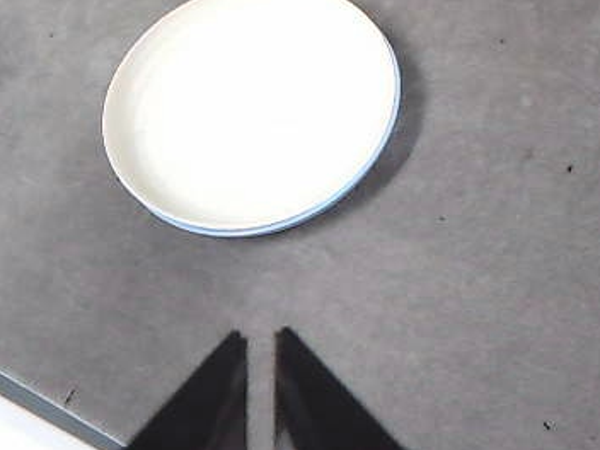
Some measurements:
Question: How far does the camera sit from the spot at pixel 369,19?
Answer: It's 21.7 inches away.

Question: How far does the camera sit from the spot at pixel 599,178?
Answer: It's 17.7 inches away.

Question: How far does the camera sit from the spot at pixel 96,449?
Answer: It's 17.9 inches away.

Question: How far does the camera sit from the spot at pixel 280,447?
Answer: It's 4.5 inches away.

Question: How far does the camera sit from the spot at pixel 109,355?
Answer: It's 18.8 inches away.

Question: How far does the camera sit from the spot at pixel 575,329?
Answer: It's 16.3 inches away.

